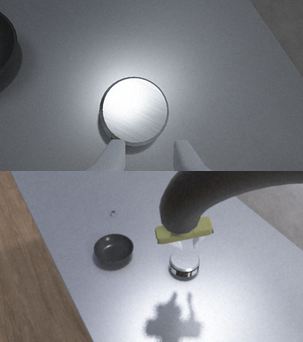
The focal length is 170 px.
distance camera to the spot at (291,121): 29cm
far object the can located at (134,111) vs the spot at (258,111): the spot at (258,111)
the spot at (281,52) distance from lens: 35cm
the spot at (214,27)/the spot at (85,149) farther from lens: the spot at (214,27)
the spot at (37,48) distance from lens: 23cm
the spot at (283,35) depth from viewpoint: 49cm
